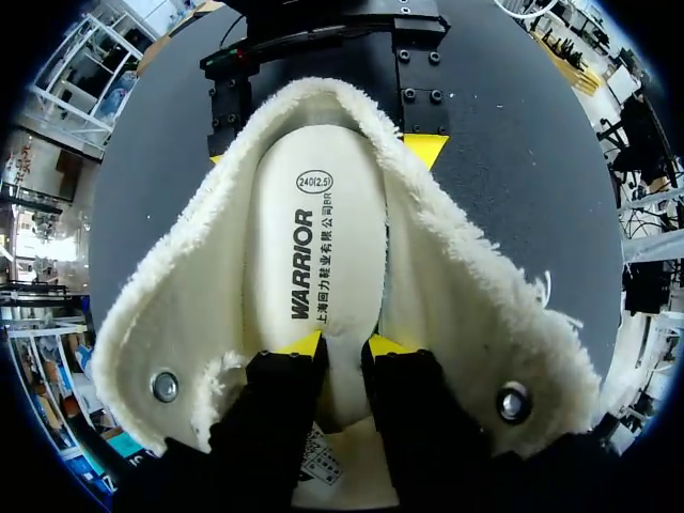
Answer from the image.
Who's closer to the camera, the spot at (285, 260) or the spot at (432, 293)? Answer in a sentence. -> The spot at (432, 293) is closer.
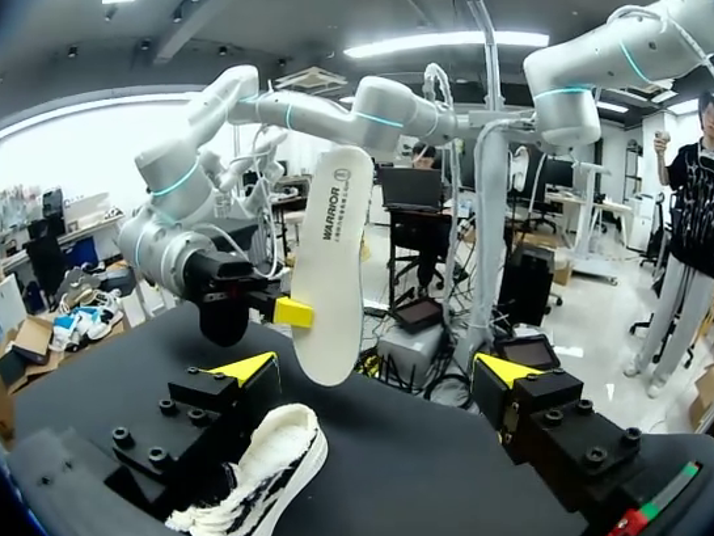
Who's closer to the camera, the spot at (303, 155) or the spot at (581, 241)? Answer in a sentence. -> The spot at (581, 241) is closer.
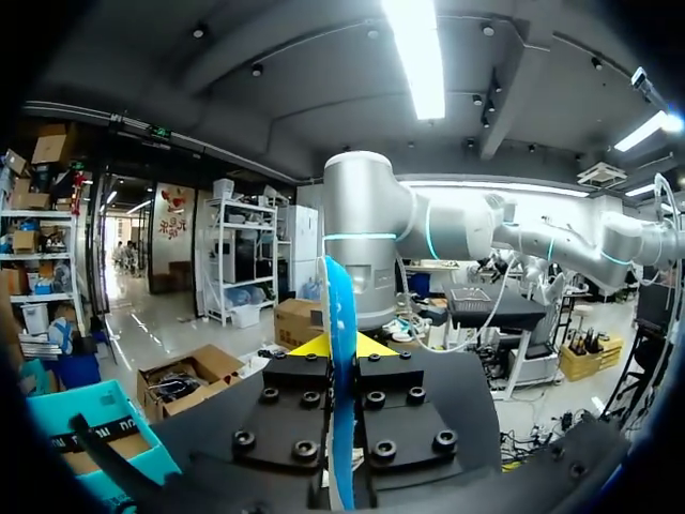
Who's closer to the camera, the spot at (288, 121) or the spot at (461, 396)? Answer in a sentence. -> The spot at (461, 396) is closer.
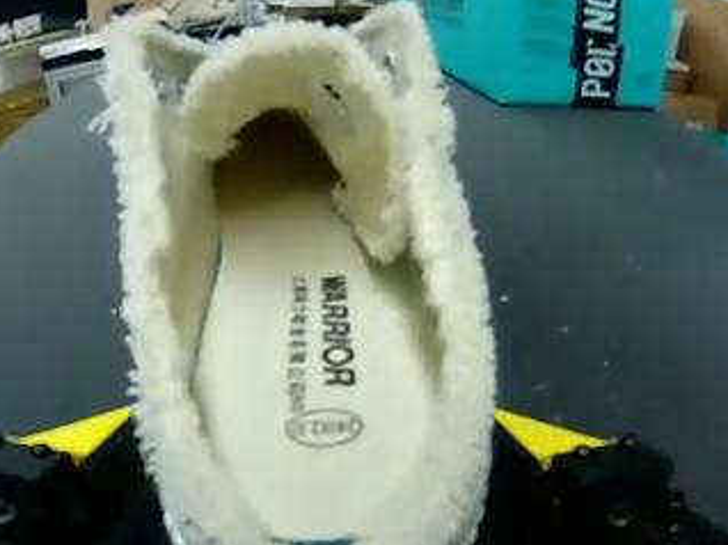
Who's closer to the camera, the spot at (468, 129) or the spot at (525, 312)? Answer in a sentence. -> The spot at (525, 312) is closer.
